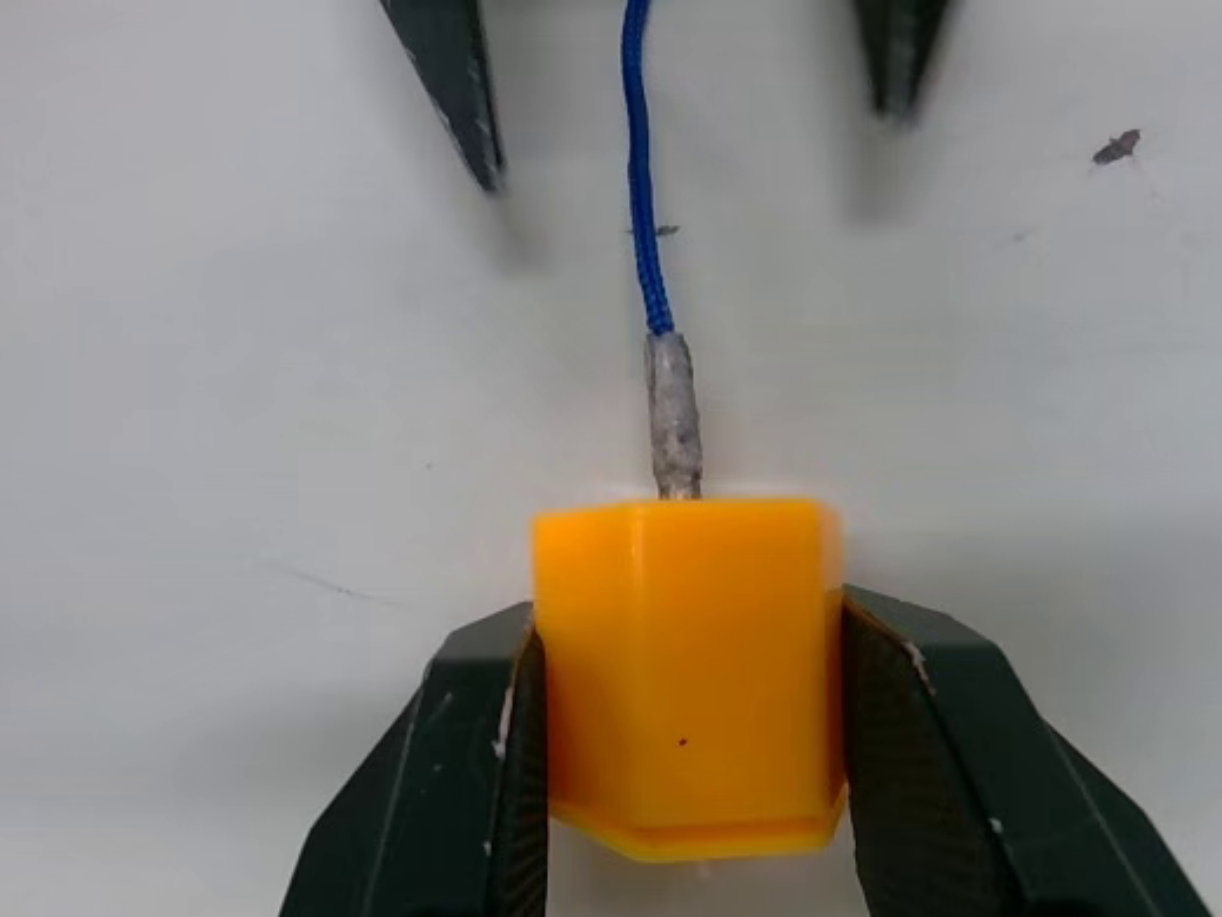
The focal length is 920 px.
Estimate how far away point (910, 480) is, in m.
0.11
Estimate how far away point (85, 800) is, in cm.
10.4
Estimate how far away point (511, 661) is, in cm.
7.7
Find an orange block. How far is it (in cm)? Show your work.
Location: (685, 671)
Endpoints: (688, 501), (688, 861)
Apparent span = 861 − 501 = 360 px
Physical span ≈ 3.2 cm
Depth = focal length × physical span / apparent span = 920 × 3.2 / 360 = 8.2 cm
